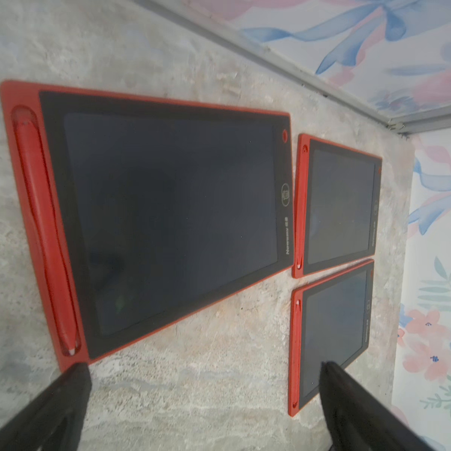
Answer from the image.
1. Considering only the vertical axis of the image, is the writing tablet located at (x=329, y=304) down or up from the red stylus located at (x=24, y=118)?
down
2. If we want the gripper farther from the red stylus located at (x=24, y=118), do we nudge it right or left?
right
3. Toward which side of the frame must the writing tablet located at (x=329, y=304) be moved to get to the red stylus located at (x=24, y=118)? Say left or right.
left
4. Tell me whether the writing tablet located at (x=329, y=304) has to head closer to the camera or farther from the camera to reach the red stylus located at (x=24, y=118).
closer
